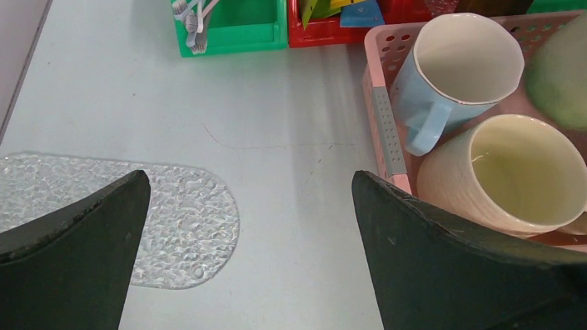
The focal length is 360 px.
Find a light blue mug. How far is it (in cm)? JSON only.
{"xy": [460, 72], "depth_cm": 31.6}
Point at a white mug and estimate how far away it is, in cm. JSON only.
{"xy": [504, 176], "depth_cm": 34.4}
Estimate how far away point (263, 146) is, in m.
0.38
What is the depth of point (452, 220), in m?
0.09
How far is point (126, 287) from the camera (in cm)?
12.6
